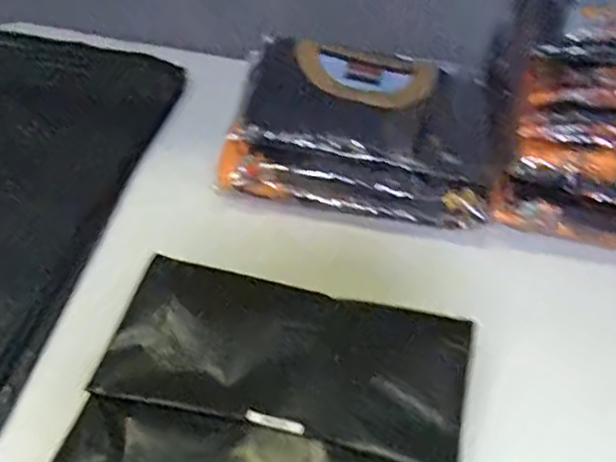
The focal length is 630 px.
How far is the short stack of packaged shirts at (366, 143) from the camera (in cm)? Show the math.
Edges: (240, 108), (510, 157)
Actual size ~ 28.3 cm
Size in pixels = sqrt((510 - 240)**2 + (157 - 108)**2) = 274 px
Distance = focal length * actual size / size in pixels = 630 * 28.3 / 274 = 65.1 cm
